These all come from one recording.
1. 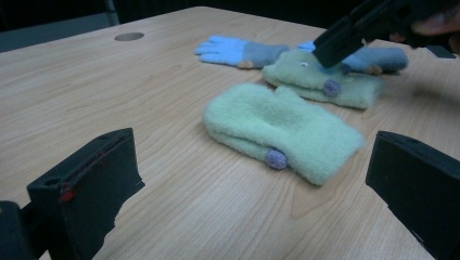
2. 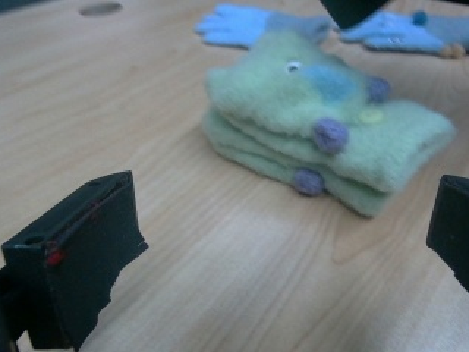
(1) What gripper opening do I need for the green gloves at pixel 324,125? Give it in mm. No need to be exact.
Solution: 64 millimeters
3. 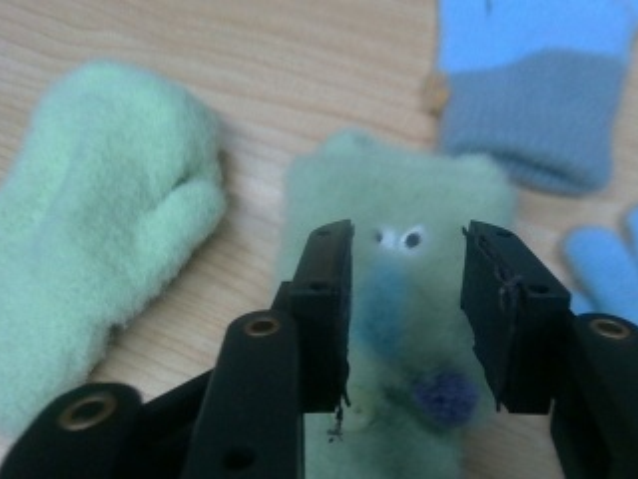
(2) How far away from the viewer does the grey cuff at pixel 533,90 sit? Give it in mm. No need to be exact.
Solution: 155 millimeters
